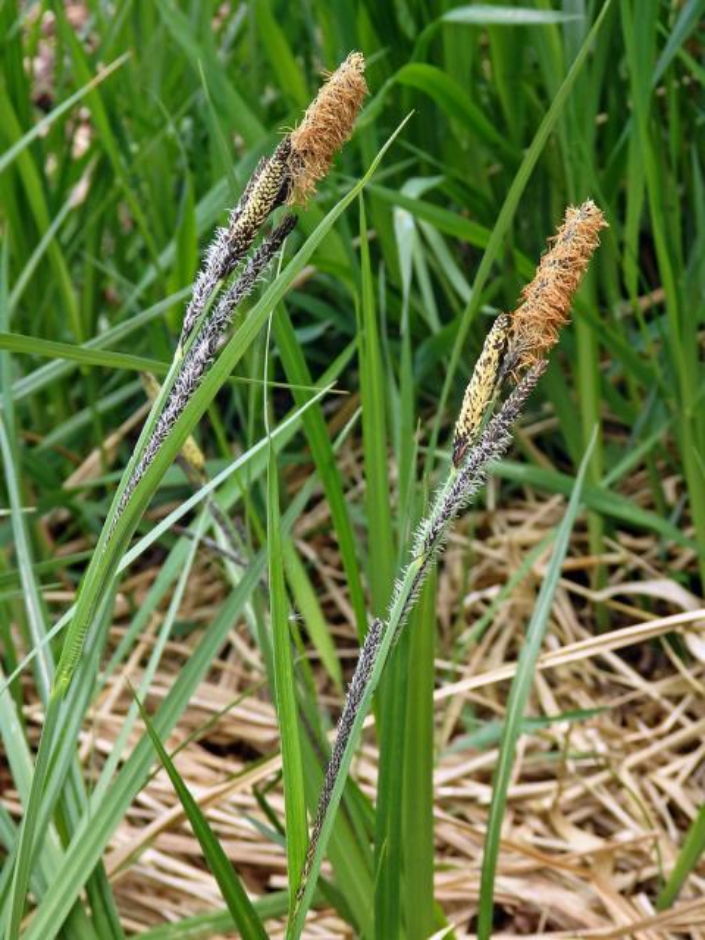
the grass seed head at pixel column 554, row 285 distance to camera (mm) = 365
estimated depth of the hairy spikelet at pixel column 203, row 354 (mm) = 382
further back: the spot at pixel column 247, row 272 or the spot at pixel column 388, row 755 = spot at pixel column 388, row 755
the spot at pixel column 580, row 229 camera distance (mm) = 369
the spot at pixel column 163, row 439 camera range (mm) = 390
